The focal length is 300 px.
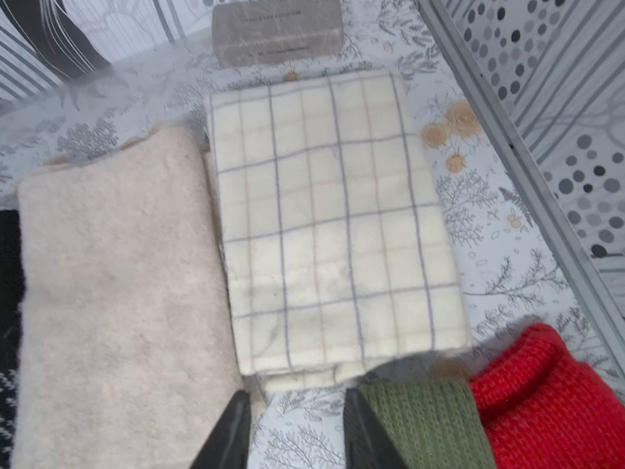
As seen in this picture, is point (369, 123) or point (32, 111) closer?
point (369, 123)

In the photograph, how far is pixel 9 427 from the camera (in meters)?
0.256

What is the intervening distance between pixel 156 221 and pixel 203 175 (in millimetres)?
65

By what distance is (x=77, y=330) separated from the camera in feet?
0.888

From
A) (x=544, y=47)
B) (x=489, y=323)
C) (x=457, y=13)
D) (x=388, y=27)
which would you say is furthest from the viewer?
(x=457, y=13)

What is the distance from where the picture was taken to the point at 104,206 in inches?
11.87

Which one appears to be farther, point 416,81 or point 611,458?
point 416,81

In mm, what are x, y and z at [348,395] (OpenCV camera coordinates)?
(11, 46, 92)

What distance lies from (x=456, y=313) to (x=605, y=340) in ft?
0.557

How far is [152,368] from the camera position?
260mm

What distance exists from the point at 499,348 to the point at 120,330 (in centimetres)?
35.6

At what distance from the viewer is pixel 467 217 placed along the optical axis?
0.320m

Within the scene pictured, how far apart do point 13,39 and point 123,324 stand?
37.6cm

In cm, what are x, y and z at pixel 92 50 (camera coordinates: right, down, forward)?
(-30.7, -23.9, 39.7)

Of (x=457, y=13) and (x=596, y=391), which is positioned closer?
(x=596, y=391)

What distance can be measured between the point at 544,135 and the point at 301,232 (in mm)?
309

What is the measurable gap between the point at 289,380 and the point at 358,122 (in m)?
0.235

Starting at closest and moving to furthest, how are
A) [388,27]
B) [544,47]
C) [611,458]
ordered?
[611,458] → [544,47] → [388,27]

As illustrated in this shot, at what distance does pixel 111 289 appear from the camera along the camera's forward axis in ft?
0.926

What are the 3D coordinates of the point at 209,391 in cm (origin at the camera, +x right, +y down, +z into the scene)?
(-8.7, 12.3, 24.5)

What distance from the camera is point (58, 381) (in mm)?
255

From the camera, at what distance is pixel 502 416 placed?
0.241 meters

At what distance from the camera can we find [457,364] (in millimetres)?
283
